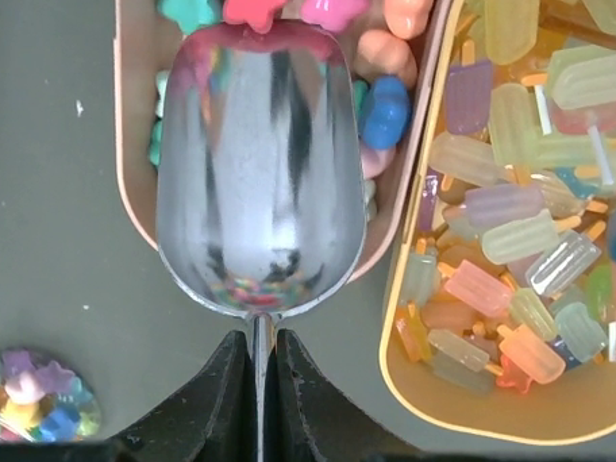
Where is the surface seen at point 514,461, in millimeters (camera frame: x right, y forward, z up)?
(13, 33, -15)

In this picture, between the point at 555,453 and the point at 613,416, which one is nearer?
the point at 613,416

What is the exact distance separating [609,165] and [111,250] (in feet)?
0.699

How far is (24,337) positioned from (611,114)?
299 millimetres

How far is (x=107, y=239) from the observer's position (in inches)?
9.95

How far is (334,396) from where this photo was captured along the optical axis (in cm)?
9.5

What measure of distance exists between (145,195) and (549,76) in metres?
0.143

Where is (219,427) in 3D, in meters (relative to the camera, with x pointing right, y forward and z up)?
(-0.014, 0.079, -0.030)

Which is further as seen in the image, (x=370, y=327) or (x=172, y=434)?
(x=370, y=327)

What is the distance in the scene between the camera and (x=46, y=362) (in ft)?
0.953

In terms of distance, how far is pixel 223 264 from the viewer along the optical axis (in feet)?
0.361

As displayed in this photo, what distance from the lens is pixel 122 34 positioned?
17.4 centimetres

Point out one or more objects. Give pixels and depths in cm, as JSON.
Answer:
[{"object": "silver scoop", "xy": [257, 195], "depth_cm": 10.9}, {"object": "gummies", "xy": [547, 181], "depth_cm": 19.6}]

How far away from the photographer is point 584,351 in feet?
0.729

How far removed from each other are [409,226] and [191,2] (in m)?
0.107

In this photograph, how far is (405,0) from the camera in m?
0.170

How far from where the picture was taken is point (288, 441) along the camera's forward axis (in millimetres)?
83

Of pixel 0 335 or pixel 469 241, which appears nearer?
pixel 469 241
